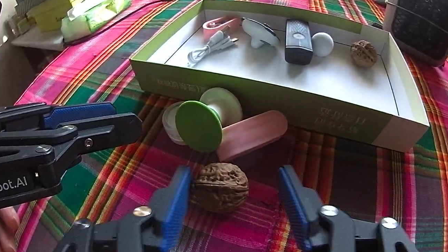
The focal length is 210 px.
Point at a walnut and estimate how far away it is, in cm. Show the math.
Pixel: (220, 187)
Edges: (194, 181), (247, 194)
Span in pixels = √((247 − 194)² + (194 − 181)²) = 55 px
Real span ≈ 2.9 cm
Distance = focal length × real span ÷ span in pixels = 210 × 2.9 ÷ 55 = 11.1 cm
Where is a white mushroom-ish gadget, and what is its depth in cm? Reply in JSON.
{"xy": [262, 34], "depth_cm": 19.5}
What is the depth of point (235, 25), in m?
0.239
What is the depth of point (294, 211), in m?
0.080
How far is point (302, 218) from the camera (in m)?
0.071
